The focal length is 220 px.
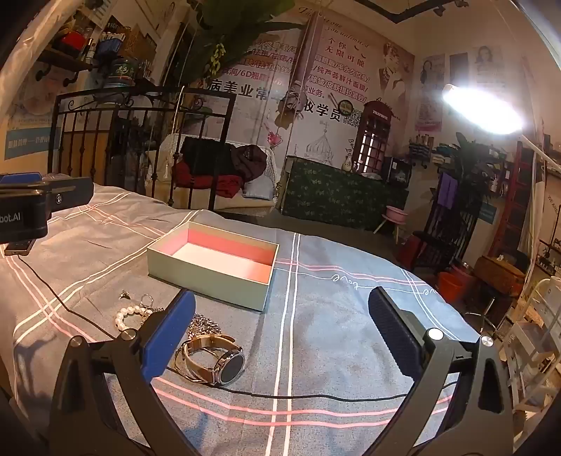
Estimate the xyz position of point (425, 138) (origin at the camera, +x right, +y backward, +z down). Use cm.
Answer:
(224.9, -256.2, -135.6)

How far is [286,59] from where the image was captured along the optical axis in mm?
2350

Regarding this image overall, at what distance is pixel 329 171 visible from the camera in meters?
2.605

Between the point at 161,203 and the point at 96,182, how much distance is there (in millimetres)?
755

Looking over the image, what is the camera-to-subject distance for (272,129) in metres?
2.685

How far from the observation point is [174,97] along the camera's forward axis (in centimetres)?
190.9

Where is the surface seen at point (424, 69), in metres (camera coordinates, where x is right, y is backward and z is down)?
(2.567, -2.391, -2.781)

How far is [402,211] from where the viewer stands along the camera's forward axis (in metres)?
2.695

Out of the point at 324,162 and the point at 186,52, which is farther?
the point at 324,162

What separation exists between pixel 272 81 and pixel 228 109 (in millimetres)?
2025

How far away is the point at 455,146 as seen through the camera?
6.408ft

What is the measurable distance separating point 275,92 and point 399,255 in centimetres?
254.2

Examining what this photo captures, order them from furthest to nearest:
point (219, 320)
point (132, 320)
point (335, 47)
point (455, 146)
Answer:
point (335, 47)
point (455, 146)
point (219, 320)
point (132, 320)

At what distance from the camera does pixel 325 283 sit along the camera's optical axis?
406 mm

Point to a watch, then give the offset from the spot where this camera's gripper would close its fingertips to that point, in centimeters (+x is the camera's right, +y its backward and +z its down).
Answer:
(224,361), offset (-5.1, -3.5, 8.6)

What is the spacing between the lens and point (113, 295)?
225 mm

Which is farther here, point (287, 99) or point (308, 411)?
point (287, 99)

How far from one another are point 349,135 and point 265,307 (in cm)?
317.1
